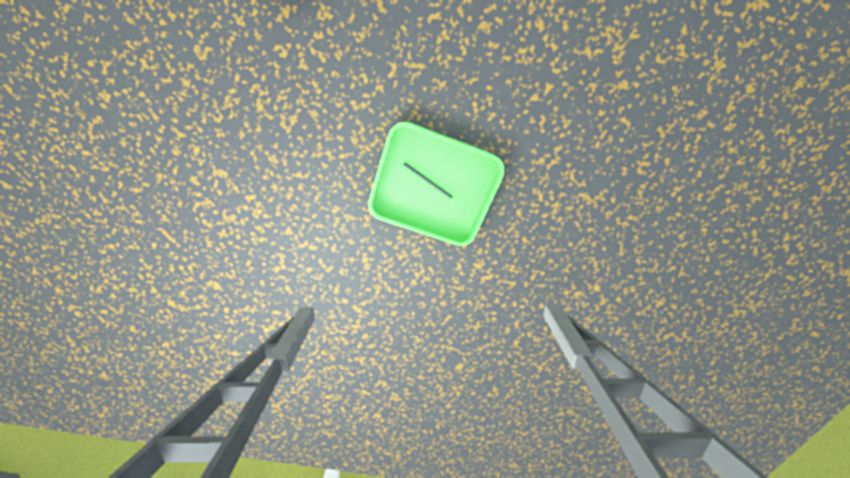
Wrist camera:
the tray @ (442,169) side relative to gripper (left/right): Right.
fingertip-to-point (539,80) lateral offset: 13 cm right.
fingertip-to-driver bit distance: 27 cm.
